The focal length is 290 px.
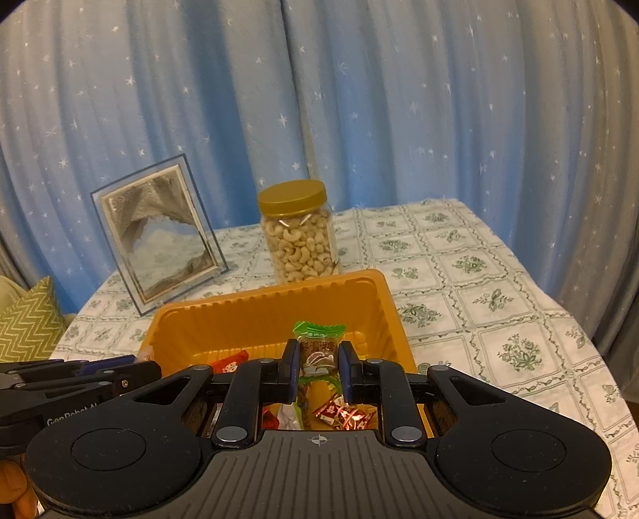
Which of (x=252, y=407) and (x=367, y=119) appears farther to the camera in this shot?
(x=367, y=119)

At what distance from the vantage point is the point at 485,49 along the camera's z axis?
47.5 cm

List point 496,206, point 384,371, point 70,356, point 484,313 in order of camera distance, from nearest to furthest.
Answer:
point 384,371 < point 484,313 < point 70,356 < point 496,206

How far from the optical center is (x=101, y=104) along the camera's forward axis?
20.60 inches

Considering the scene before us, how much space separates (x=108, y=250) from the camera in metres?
0.78

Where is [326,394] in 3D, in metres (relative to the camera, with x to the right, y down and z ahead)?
(0.008, 0.112, 0.268)

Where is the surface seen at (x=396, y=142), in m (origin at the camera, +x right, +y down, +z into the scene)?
(0.173, -0.298, 0.605)

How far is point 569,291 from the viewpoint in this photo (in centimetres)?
87.8

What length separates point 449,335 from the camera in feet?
1.01

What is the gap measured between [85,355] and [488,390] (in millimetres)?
537

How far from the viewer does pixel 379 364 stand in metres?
0.09

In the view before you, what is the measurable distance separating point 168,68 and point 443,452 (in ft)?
2.56

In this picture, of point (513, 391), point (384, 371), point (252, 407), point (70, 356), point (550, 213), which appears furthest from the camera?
point (550, 213)

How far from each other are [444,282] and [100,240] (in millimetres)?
946

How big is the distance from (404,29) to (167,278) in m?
0.66

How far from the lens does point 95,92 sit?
499 mm

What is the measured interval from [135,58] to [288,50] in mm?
388

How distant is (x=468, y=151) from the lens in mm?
624

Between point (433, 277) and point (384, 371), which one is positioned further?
point (433, 277)

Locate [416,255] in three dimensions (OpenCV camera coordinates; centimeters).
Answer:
(15.4, -3.3, 45.3)

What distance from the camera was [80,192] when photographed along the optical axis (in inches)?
25.76

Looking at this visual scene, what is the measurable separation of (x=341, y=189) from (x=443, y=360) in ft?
1.61

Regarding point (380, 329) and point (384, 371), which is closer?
point (384, 371)
